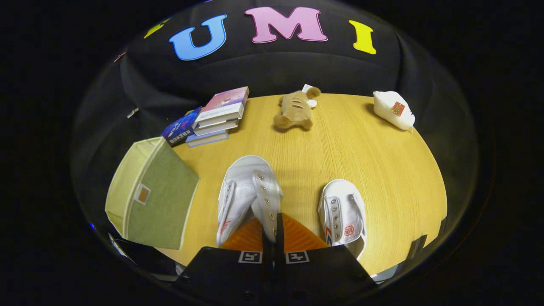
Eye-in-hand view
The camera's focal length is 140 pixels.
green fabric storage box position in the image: (163, 197)
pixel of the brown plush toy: (295, 111)
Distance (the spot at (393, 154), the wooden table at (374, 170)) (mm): 111
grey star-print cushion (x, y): Grey star-print cushion not found.
